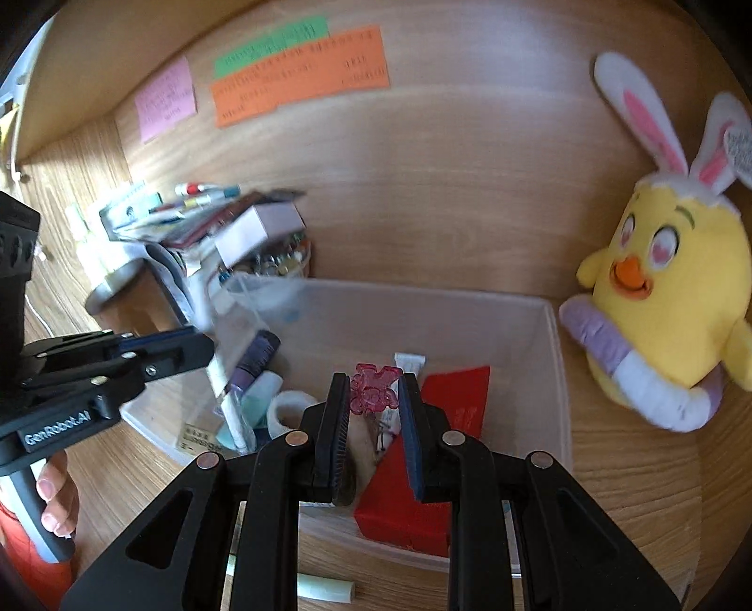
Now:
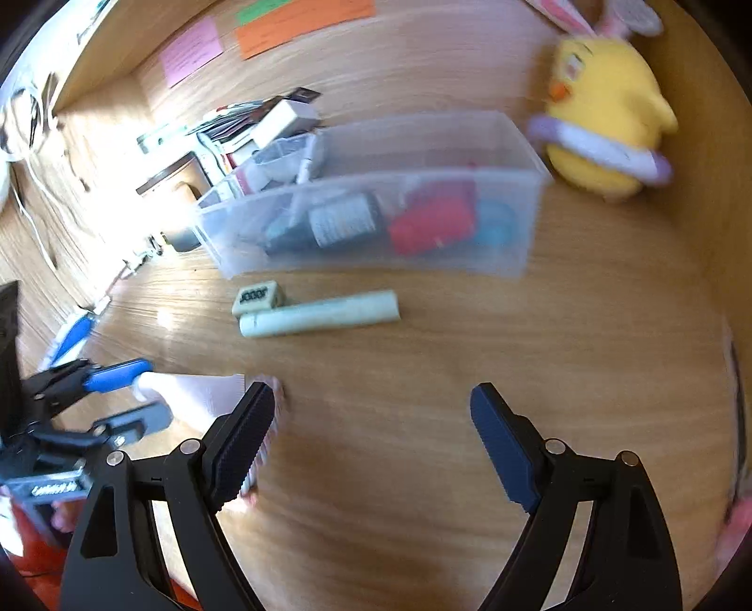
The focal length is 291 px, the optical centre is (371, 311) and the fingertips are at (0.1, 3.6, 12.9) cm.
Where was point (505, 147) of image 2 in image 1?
[533, 350]
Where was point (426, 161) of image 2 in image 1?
[428, 345]
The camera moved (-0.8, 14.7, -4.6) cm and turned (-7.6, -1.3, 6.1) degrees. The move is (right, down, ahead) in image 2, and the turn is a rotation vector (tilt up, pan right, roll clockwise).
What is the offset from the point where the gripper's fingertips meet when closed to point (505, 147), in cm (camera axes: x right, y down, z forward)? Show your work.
In image 1: (533, 350)
Lens distortion: too large to triangulate
Depth by eye ≈ 21.3 cm
Right of the camera ≈ 12.1 cm
Down from the camera ≈ -14.9 cm
Offset = (right, down, depth) - fingertips = (12.1, -14.9, 21.3) - (0.1, 3.6, 12.9) = (12.0, -18.5, 8.4) cm
If I closed now, would that point be between the fingertips? no
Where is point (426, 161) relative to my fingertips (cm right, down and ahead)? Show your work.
In image 1: (428, 345)
Lens distortion: too large to triangulate
Depth by eye ≈ 26.9 cm
Right of the camera ≈ 5.8 cm
Down from the camera ≈ -15.6 cm
Offset = (right, down, depth) - fingertips = (5.8, -15.6, 26.9) - (0.1, 3.6, 12.9) = (5.7, -19.2, 14.0) cm
If I closed now, would that point be between the fingertips? no
